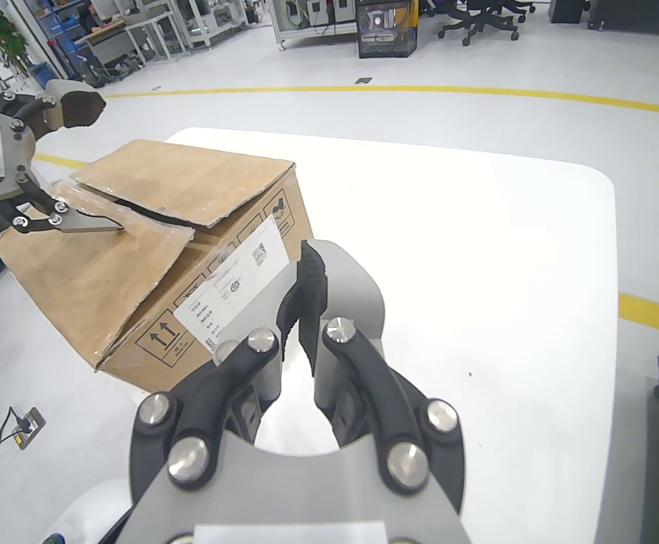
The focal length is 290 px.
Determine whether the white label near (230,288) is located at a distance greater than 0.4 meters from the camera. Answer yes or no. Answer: no
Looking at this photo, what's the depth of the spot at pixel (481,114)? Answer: ~1.7 meters
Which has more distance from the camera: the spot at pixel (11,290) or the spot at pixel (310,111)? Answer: the spot at pixel (310,111)
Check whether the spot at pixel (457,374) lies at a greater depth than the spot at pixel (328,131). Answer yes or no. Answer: no
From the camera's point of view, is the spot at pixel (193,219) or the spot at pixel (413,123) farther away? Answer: the spot at pixel (413,123)
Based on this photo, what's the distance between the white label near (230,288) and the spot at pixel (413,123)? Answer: ~1.9 meters
